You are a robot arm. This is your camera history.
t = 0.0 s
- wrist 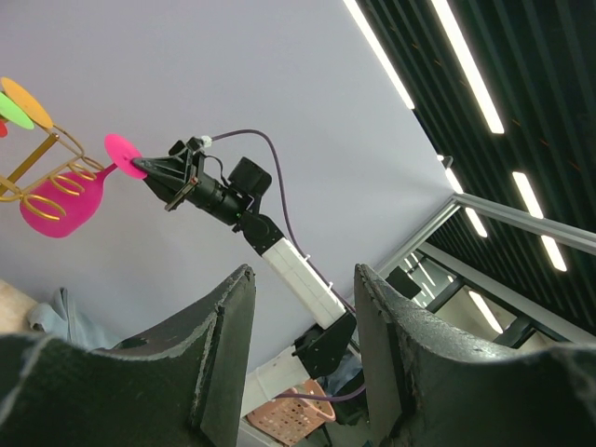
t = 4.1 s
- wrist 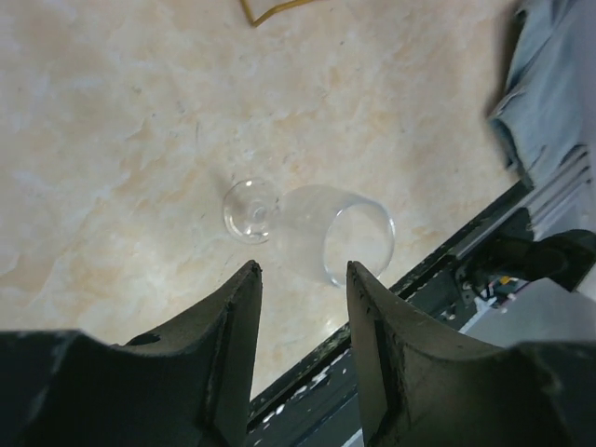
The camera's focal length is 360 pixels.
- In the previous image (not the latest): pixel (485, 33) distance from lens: 6.7 ft
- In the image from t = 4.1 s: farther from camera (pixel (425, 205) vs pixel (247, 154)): Pixel (425, 205)
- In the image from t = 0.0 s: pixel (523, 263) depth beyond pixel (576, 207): 4.2 ft
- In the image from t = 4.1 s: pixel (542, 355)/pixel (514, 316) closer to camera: Pixel (542, 355)
